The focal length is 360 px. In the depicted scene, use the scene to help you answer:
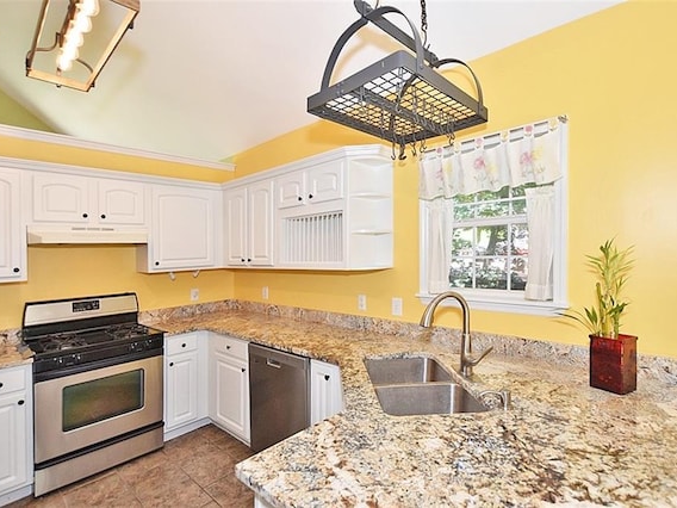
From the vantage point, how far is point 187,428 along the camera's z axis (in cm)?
306

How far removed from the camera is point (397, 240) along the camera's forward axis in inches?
103

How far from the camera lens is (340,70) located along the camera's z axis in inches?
98.1

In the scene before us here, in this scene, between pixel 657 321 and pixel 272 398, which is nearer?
pixel 657 321

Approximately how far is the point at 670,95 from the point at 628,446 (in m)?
1.49

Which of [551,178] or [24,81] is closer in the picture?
[551,178]

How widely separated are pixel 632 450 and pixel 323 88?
1459mm

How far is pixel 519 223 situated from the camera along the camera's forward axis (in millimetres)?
2110

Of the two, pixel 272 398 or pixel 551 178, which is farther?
pixel 272 398

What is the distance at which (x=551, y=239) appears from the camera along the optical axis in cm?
191

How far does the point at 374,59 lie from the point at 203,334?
2.51 metres

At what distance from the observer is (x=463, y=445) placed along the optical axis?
1074 mm

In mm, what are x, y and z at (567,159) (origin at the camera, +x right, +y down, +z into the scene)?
(1169, -483, 1879)

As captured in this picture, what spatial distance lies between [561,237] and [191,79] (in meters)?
2.92

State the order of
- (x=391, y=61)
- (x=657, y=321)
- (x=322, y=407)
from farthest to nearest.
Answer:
(x=322, y=407), (x=657, y=321), (x=391, y=61)

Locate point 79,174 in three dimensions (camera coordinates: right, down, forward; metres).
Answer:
(-1.96, -0.60, 2.72)

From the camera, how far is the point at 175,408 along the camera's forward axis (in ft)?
9.65

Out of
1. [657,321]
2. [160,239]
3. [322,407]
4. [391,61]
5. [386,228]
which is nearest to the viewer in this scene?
[391,61]

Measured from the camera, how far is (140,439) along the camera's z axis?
2688mm

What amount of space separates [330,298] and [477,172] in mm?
1528

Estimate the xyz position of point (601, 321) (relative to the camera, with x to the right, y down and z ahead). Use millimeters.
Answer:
(1149, 295, 1614)

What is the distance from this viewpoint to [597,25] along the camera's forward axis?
178cm

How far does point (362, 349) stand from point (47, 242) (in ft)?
7.28
